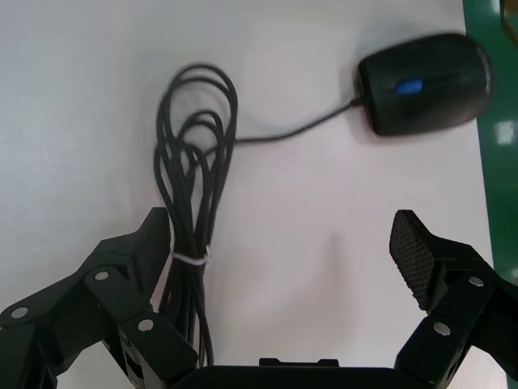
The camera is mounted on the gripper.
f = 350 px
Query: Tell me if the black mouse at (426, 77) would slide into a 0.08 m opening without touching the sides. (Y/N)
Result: Y.
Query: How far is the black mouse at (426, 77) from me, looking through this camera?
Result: Roughly 0.206 m from the viewpoint.
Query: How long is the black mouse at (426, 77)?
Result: 0.081 m end to end.
